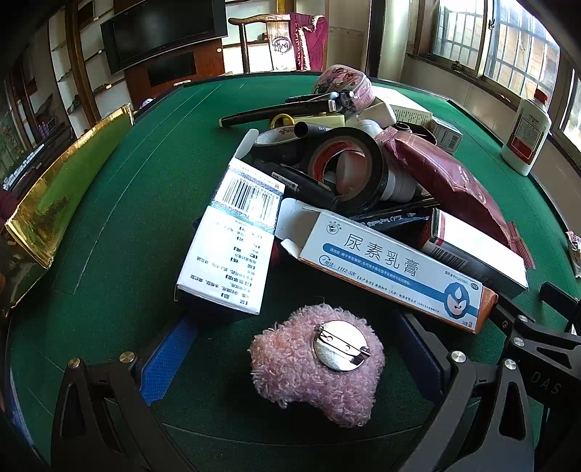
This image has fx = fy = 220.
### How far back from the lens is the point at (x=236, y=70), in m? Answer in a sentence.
The estimated depth of the point at (x=236, y=70) from the camera is 1.530 m.

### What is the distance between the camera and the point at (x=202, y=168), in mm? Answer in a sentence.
The point at (x=202, y=168) appears at a camera distance of 210 mm.

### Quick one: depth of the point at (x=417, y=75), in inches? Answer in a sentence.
The point at (x=417, y=75) appears at a camera distance of 46.7 in.

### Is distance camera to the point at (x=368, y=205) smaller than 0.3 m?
yep

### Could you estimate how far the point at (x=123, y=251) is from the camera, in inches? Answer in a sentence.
The point at (x=123, y=251) appears at a camera distance of 6.0 in.

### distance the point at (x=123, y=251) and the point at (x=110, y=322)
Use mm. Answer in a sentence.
The real-world distance between the point at (x=123, y=251) and the point at (x=110, y=322) is approximately 63 mm.

